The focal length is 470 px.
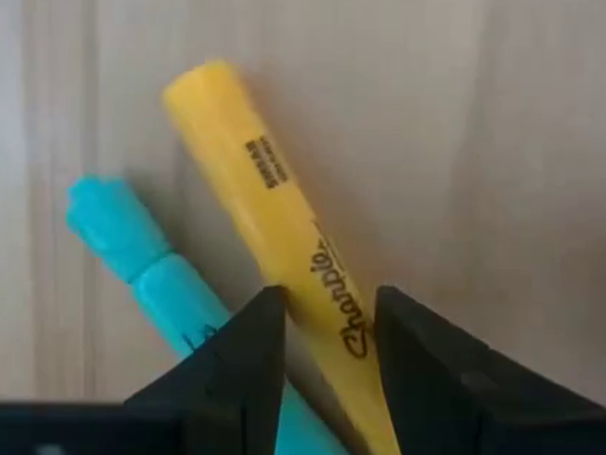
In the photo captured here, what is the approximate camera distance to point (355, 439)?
0.118m

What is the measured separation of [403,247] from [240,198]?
0.041 m

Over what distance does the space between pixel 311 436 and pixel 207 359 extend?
0.171ft

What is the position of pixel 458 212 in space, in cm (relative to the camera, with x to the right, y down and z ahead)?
(3.5, -0.3, 10.9)

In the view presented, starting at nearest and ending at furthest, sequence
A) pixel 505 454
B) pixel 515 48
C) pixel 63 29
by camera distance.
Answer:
pixel 505 454 < pixel 515 48 < pixel 63 29

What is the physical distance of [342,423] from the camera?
0.119 meters

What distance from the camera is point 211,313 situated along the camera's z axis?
110mm

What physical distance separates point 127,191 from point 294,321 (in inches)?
2.04

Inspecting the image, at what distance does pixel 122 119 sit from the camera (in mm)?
123

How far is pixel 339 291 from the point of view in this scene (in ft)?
0.336

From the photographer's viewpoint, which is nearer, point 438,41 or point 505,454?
point 505,454

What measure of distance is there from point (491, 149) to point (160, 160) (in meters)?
0.081

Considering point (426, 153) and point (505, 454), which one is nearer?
point (505, 454)

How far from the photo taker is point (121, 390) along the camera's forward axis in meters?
0.139

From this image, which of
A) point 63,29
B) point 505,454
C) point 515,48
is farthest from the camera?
point 63,29

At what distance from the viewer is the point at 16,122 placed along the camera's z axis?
0.130 meters

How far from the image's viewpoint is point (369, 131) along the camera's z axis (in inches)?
4.33

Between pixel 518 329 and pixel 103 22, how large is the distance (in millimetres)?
127

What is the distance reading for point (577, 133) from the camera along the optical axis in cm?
10.1

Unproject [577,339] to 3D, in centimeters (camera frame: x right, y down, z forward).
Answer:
(6.3, 2.6, 10.9)

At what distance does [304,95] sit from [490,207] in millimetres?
50

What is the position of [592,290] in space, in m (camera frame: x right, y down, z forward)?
(0.064, 0.014, 0.106)

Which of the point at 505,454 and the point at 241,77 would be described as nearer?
the point at 505,454
